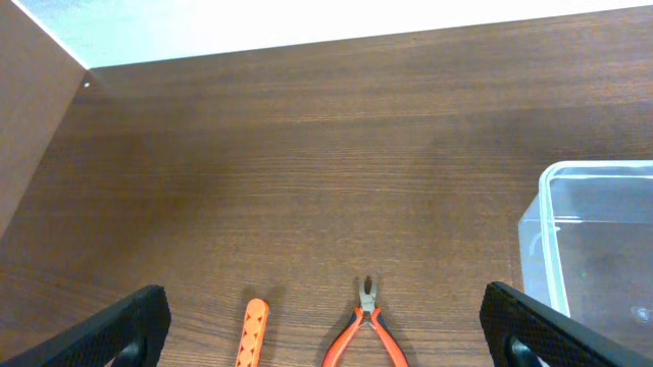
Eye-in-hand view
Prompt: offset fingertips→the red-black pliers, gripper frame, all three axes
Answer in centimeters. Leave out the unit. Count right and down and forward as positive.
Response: 1.1, 19.9, 14.0

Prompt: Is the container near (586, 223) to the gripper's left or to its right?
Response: right

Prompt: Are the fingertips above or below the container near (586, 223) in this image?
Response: below

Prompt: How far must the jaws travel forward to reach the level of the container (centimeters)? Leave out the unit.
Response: 19.7

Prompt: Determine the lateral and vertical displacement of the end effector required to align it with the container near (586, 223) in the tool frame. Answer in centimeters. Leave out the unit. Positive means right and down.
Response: 24.9, 10.1

